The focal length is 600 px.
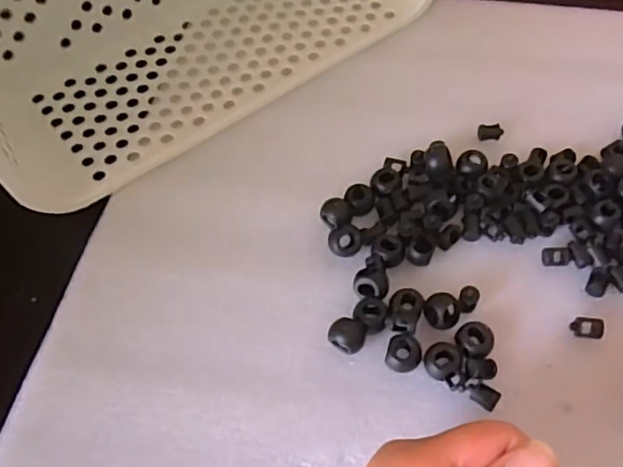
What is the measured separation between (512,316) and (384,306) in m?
0.06

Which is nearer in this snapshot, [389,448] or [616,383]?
[389,448]

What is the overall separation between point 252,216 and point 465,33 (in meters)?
0.20

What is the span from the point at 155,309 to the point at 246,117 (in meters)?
0.13

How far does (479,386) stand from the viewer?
0.880 feet

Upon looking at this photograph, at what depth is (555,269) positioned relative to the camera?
0.990 feet

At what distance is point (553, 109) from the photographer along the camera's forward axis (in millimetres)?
364

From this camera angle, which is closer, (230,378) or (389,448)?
(389,448)

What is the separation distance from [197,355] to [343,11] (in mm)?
265

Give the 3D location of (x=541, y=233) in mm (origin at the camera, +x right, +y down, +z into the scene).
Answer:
(124, 0, 313)

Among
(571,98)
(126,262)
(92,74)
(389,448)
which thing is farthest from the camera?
(92,74)

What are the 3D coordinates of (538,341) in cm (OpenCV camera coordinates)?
(11.1, 5.3, 28.4)

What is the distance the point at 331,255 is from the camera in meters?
0.31

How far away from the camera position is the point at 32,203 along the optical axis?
32.8cm

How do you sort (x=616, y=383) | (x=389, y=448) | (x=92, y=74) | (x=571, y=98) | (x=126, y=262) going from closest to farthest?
(x=389, y=448) → (x=616, y=383) → (x=126, y=262) → (x=571, y=98) → (x=92, y=74)

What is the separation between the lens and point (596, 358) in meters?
0.28

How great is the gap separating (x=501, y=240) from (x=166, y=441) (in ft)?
0.64

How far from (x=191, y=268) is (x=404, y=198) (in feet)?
0.40

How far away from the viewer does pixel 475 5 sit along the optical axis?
41.8 centimetres

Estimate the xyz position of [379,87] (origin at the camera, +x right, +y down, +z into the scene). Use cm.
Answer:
(4.5, -9.5, 38.7)

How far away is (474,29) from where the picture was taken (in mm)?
404

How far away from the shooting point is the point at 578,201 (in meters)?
0.32
